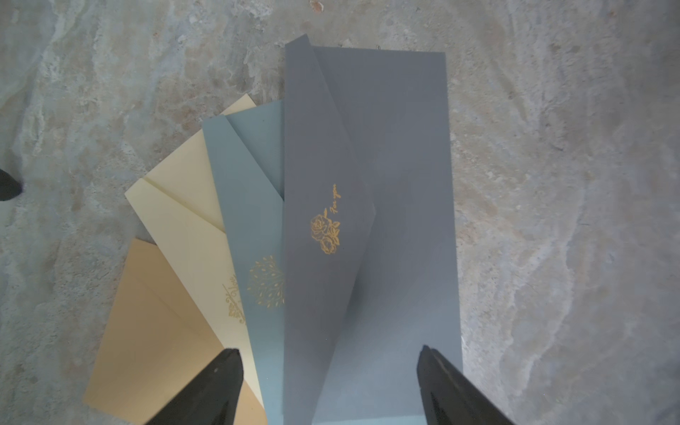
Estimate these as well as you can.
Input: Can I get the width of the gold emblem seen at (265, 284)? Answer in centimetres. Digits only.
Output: 2.3
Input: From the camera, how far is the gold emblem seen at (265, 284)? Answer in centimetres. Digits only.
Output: 15.1
